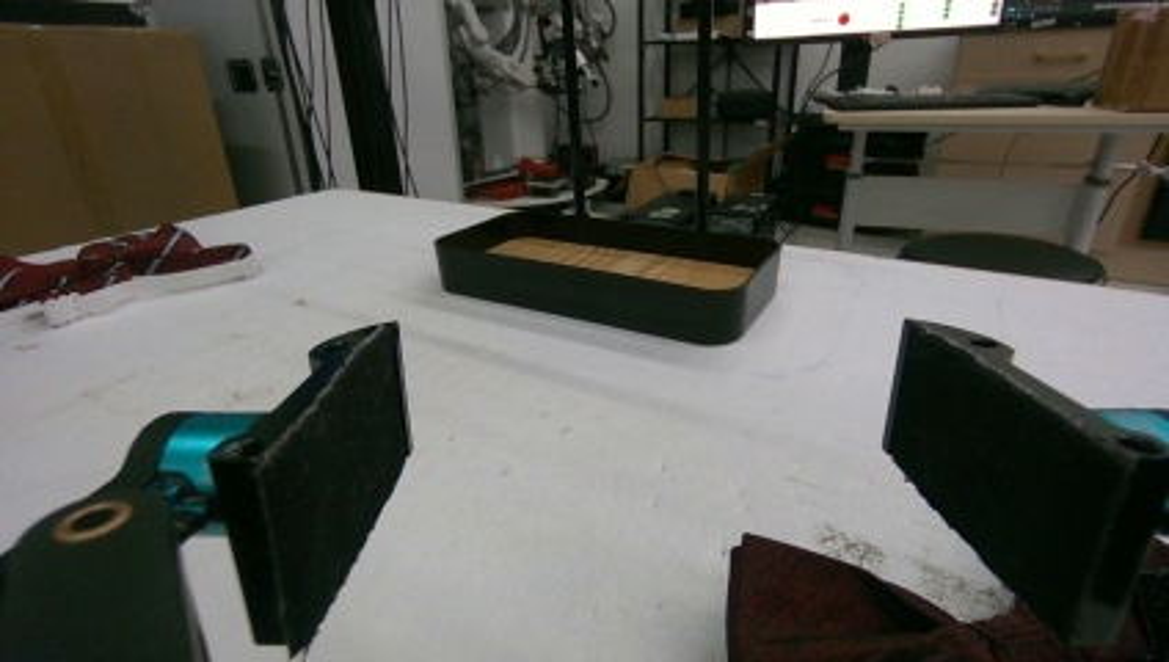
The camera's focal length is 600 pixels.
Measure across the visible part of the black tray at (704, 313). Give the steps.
Actual size: about 19.2 cm
Opposite edges: (440, 257), (769, 295)
Size in pixels = sqrt((769 - 440)^2 + (295 - 257)^2) = 331 px
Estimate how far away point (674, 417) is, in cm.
24.1
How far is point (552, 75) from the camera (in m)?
2.91
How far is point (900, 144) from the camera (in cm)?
231.4
